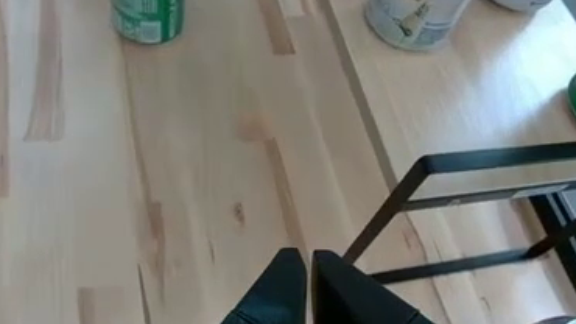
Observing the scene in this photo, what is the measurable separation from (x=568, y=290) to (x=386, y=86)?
0.891 feet

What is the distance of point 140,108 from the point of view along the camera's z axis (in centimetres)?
43.8

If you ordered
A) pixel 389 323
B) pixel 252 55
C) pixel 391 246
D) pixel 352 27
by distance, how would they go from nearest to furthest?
pixel 389 323
pixel 352 27
pixel 391 246
pixel 252 55

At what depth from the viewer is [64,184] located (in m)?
0.386

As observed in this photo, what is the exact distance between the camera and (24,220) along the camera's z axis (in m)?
0.364

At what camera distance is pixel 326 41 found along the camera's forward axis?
1.742 feet

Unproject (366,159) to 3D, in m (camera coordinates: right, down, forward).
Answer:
(0.071, -0.002, 0.463)

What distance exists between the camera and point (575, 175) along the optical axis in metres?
0.298

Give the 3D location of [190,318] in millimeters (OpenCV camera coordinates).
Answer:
(-70, 112, 354)

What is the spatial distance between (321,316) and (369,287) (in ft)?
0.041

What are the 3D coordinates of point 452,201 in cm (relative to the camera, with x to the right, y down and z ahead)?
(9.0, 2.2, 28.2)

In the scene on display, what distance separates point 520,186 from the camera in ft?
0.951

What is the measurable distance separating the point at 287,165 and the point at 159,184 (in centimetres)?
11.0

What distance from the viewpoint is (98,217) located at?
1.241 ft

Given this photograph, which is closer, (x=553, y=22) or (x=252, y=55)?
(x=553, y=22)

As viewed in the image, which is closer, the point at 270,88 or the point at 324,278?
the point at 324,278

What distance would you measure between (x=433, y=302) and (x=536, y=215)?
0.482 feet

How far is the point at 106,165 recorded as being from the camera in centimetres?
40.2

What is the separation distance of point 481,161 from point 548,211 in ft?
0.836

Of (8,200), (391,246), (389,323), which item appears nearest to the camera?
(389,323)

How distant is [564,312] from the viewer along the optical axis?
0.425m

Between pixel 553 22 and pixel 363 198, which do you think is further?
pixel 363 198

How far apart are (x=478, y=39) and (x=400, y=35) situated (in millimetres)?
70
